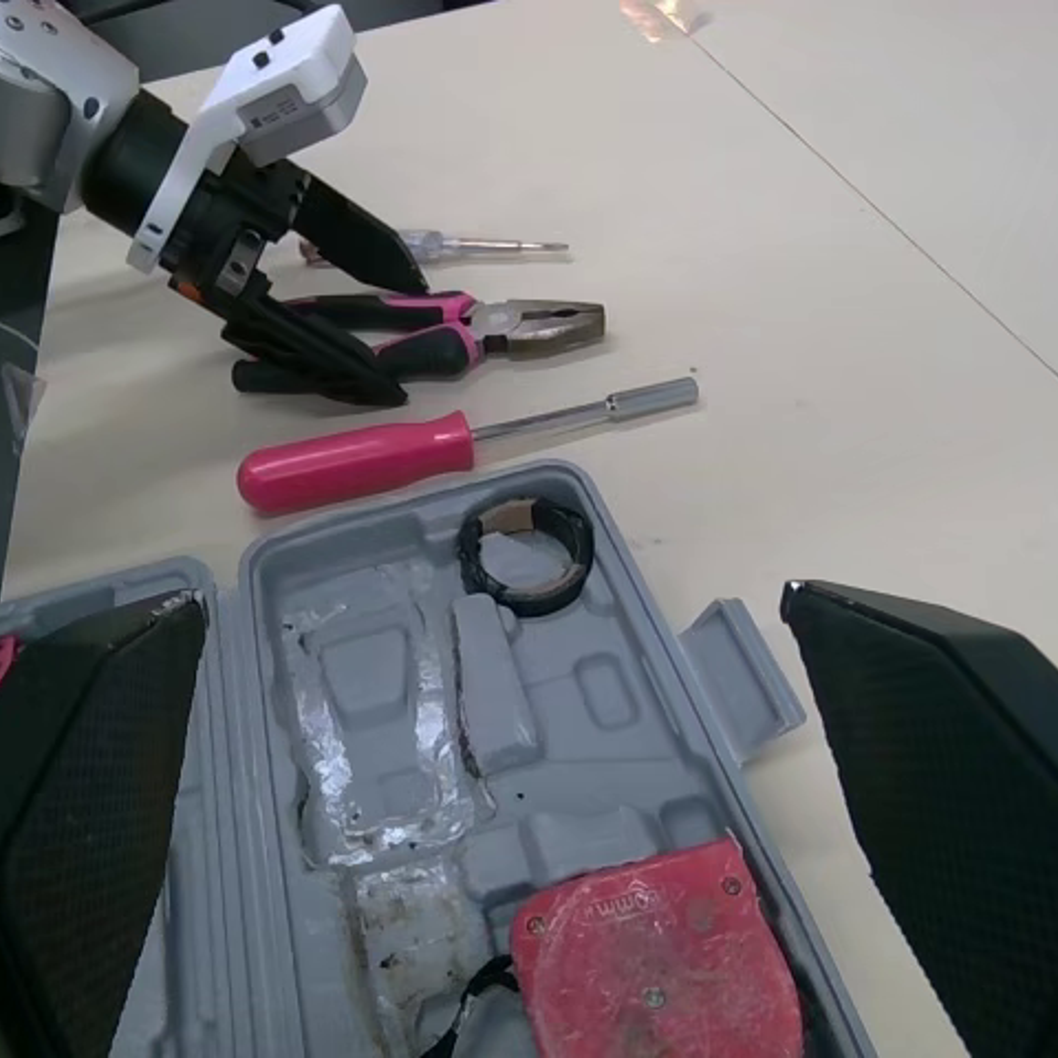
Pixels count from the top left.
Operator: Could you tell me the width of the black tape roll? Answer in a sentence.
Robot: My estimate is 45 millimetres.
